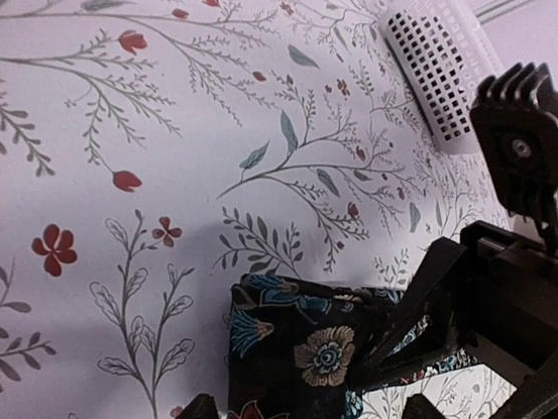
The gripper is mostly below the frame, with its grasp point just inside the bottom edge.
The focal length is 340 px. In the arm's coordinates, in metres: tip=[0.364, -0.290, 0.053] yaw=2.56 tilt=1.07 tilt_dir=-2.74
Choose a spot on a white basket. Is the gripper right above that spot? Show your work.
White basket: pixel (437, 39)
Going straight down, the gripper lands at: (270, 405)
Gap right in the image ≈ 0.178 m
Gap up in the image ≈ 0.331 m
Image right, in the arm's axes = (cos(yaw), sin(yaw)) = (cos(2.56), sin(2.56)) = (-0.836, 0.549)
Image up, in the arm's axes = (-sin(yaw), cos(yaw)) = (-0.549, -0.836)
Move = gap right × image right + gap up × image up = 0.178 × (-0.836, 0.549) + 0.331 × (-0.549, -0.836) = (-0.331, -0.179) m
Target = tip + move = (0.364, -0.290) + (-0.331, -0.179) = (0.033, -0.469) m
Distance to move = √((-0.331)² + (-0.179)²) = 0.376 m
Lined up (within 0.02 m)? 0.376 ≥ 0.02, so no
